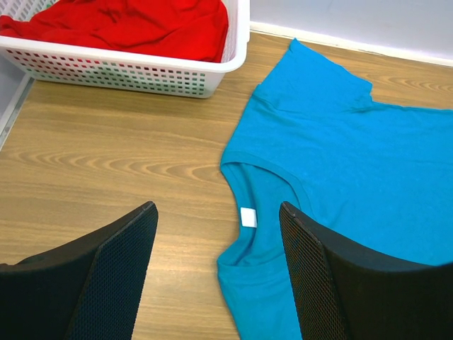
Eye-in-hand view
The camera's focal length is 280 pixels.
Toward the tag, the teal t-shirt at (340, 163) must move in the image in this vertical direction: down.
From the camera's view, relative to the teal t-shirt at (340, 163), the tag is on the left.
